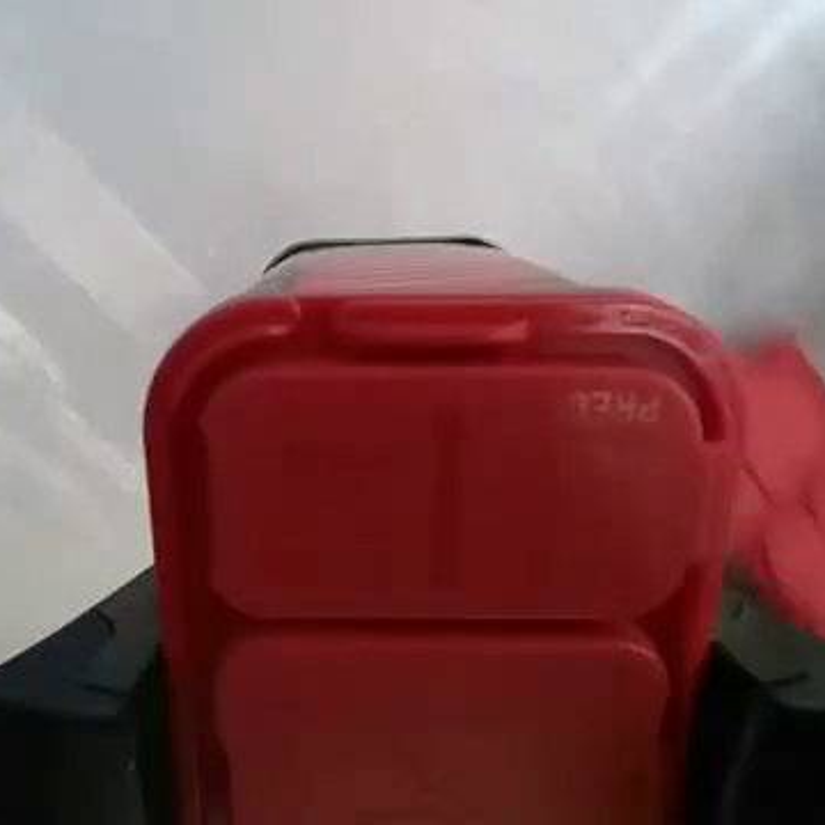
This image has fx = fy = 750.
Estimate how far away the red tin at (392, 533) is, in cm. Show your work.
Real size: about 4.9 cm
Edges: (152, 533), (729, 533)
Size in pixels = 729 - 152 = 577 px
Distance from the camera = focal length * real size / size in pixels = 750 * 4.9 / 577 = 6.4 cm
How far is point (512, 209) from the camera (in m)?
0.300
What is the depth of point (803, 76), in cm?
31.5
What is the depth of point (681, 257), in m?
0.314
